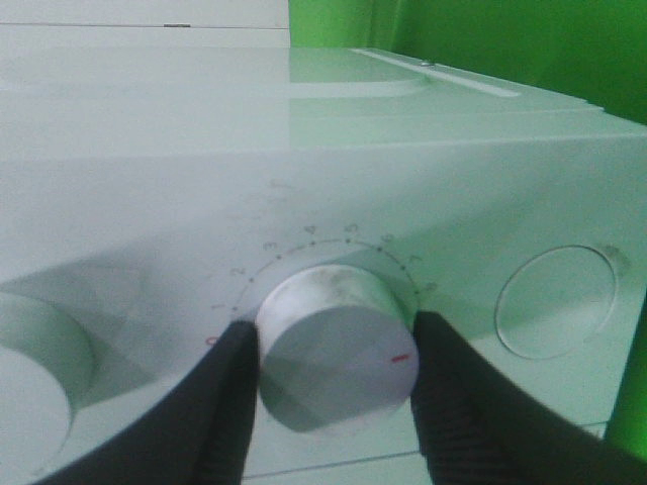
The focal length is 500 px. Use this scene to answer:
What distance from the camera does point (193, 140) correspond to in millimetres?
110

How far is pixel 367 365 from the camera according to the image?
0.364 ft

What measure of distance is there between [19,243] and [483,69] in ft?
0.70

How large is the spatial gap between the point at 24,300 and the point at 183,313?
3.2 cm

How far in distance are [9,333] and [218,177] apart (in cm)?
5.0

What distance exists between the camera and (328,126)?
0.409ft

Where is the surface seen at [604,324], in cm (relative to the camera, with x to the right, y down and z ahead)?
(7.7, 2.8, 14.1)

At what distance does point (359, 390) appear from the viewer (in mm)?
113

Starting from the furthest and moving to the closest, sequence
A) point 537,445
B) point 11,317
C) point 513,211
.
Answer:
1. point 513,211
2. point 11,317
3. point 537,445

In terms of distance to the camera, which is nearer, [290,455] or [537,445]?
[537,445]

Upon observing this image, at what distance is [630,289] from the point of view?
0.453ft

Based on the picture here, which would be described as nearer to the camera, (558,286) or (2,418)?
(2,418)

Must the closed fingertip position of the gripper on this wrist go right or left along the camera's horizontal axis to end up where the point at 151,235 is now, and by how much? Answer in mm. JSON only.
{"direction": "left", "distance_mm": 38}

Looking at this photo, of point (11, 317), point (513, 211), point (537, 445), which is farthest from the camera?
point (513, 211)

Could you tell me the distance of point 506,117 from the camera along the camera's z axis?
14.1 cm

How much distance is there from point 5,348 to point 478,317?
107 millimetres

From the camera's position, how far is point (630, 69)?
0.17 metres

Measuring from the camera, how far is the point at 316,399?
11.3cm

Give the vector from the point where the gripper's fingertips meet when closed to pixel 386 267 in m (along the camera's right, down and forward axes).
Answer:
(0.015, -0.021, 0.001)

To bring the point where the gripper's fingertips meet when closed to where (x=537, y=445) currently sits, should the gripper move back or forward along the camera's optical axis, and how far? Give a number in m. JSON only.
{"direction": "back", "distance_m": 0.048}

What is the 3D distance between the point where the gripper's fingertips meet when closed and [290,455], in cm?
4.0

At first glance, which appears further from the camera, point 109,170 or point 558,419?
point 109,170

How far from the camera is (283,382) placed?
109 millimetres

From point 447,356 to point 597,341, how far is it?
0.07 metres

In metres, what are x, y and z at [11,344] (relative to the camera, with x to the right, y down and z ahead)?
(-0.060, 0.023, 0.099)

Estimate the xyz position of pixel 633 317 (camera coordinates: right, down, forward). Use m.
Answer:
(0.086, 0.026, 0.142)
